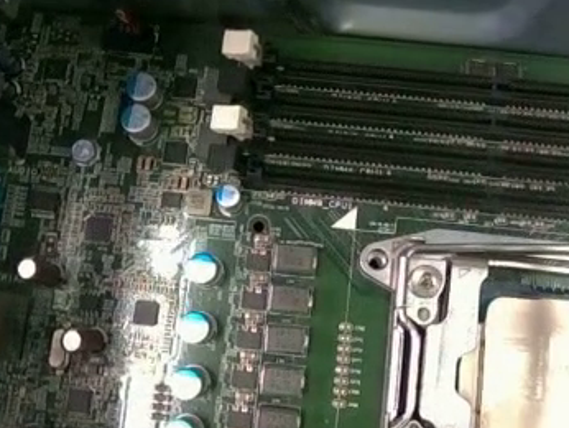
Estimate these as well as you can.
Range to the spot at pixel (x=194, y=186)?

Maybe 18.1 cm.

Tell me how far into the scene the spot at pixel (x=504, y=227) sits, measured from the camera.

That's 17.2 cm.

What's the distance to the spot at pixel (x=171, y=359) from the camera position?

Its depth is about 17.1 cm.

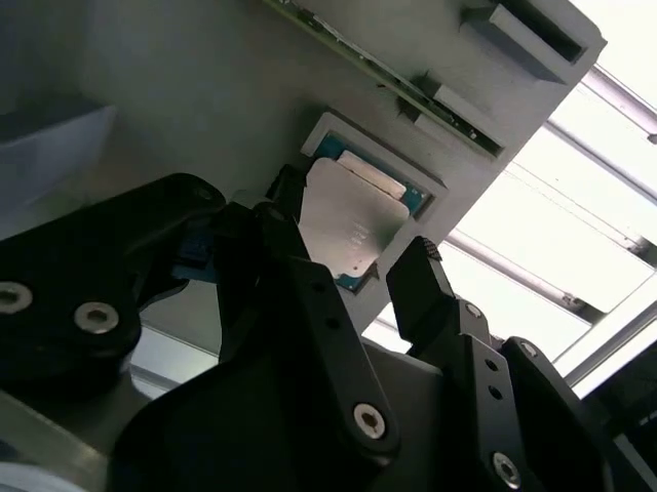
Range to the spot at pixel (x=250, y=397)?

Maybe 6.8 cm.

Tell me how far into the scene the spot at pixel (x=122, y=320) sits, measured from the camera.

That's 6.5 cm.

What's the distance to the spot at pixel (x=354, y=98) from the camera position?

Its depth is about 15.1 cm.

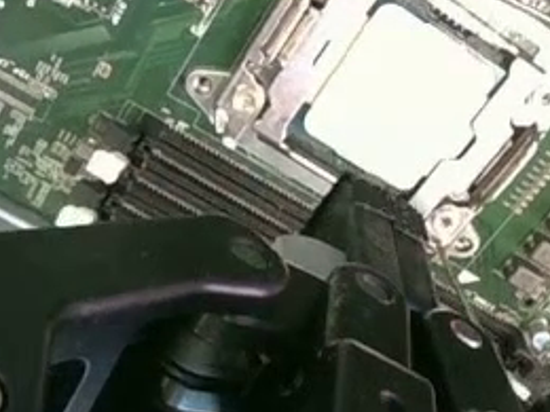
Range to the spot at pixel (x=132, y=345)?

Maybe 10.7 cm.

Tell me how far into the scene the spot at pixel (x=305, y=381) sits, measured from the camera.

That's 10.2 cm.

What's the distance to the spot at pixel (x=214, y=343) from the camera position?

Its depth is about 10.8 cm.

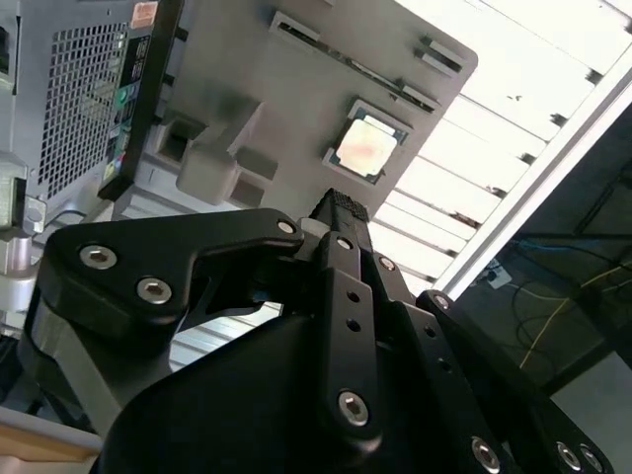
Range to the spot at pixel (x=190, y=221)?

Maybe 9.7 cm.

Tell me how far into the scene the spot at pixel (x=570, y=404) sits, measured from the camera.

That's 165.1 cm.

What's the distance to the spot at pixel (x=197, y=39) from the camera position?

Its depth is about 31.3 cm.

